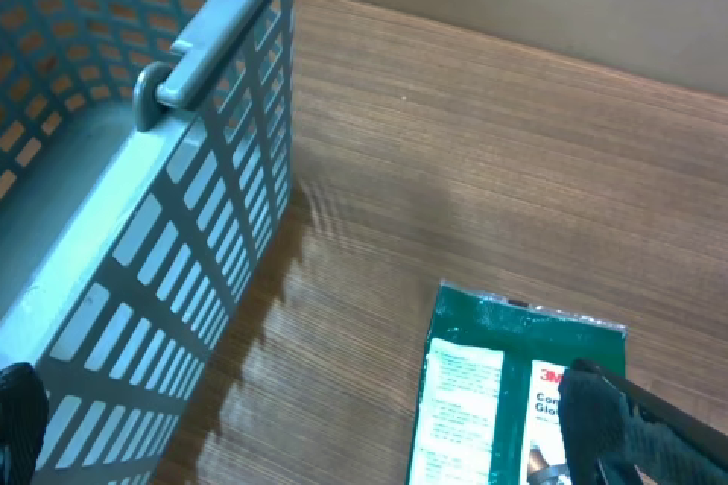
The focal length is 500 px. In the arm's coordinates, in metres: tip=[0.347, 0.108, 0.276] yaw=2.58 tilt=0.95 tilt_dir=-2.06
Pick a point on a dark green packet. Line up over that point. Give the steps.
Dark green packet: pixel (503, 348)
Going straight down, the gripper lands at: (341, 454)
Gap right in the picture ≈ 0.122 m
Gap up in the picture ≈ 0.071 m
Picture right, in the arm's axes = (cos(yaw), sin(yaw)) = (cos(2.58), sin(2.58)) = (-0.846, 0.533)
Picture up, in the arm's axes = (-sin(yaw), cos(yaw)) = (-0.533, -0.846)
Move = gap right × picture right + gap up × picture up = 0.122 × (-0.846, 0.533) + 0.071 × (-0.533, -0.846) = (-0.141, 0.005) m
New position = tip + move = (0.347, 0.108) + (-0.141, 0.005) = (0.206, 0.113) m
Length of the move = √((-0.141)² + 0.005²) = 0.141 m
Lined up before the move (within 0.02 m)? 0.141 ≥ 0.02, so no
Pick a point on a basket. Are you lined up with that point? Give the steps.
Basket: pixel (53, 95)
Going straight down, the gripper lands at: (341, 454)
Gap right in the picture ≈ -0.247 m
Gap up in the picture ≈ 0.285 m
Picture right, in the arm's axes = (cos(yaw), sin(yaw)) = (cos(2.58), sin(2.58)) = (-0.846, 0.533)
Picture up, in the arm's axes = (-sin(yaw), cos(yaw)) = (-0.533, -0.846)
Move = gap right × picture right + gap up × picture up = -0.247 × (-0.846, 0.533) + 0.285 × (-0.533, -0.846) = (0.057, -0.373) m
New position = tip + move = (0.347, 0.108) + (0.057, -0.373) = (0.404, -0.265) m
Length of the move = √(0.057² + (-0.373)²) = 0.377 m
Lined up (within 0.02 m)? 0.377 ≥ 0.02, so no
